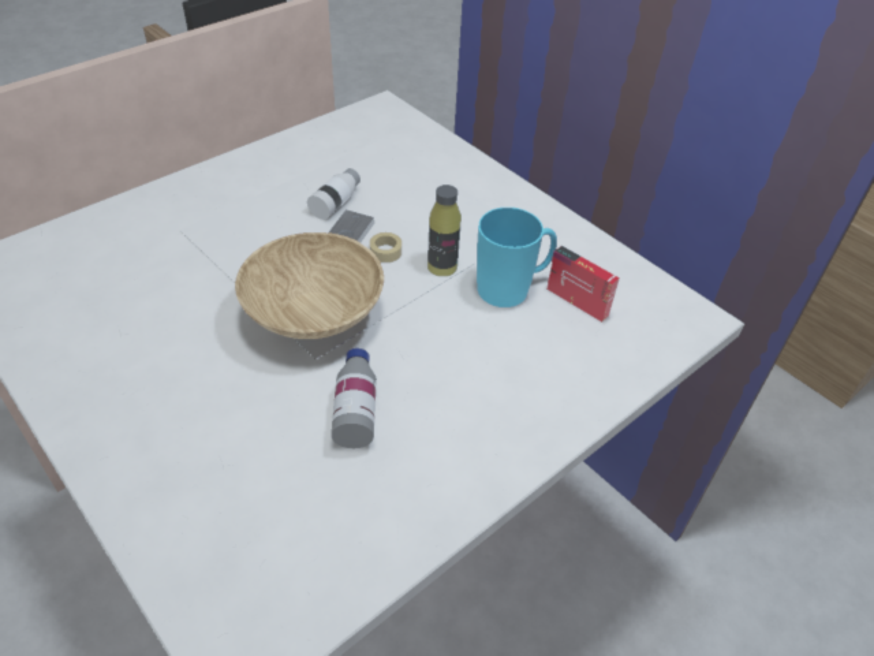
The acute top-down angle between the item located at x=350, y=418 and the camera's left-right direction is 89°.
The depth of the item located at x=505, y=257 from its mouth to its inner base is 4.4in.
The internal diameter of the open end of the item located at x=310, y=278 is 7.2in.
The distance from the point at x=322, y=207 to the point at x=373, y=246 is 4.5in.
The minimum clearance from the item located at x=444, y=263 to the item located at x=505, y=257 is 1.2in.
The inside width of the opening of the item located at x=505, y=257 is 3.2in.
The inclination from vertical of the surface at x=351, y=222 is 89°.
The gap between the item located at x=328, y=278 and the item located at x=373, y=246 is 2.3in.
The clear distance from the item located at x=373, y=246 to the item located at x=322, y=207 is 3.3in.
